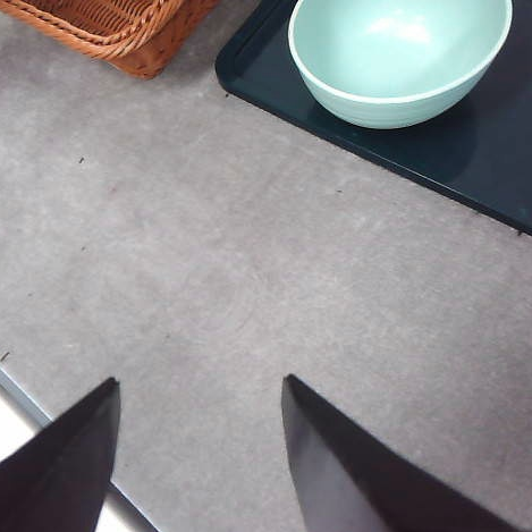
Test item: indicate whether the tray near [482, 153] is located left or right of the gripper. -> right
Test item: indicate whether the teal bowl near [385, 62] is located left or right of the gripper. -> right
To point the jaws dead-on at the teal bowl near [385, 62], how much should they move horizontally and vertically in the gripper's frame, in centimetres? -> right by 12.6, then up by 7.7
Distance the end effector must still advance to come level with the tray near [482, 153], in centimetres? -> 20.8
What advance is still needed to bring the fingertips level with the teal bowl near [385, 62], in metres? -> 0.271
